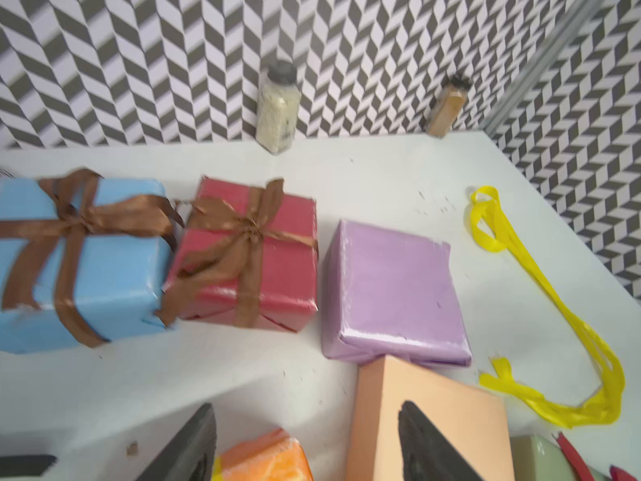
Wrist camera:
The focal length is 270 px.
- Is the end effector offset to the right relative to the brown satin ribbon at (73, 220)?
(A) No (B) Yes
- B
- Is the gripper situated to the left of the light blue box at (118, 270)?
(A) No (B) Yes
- A
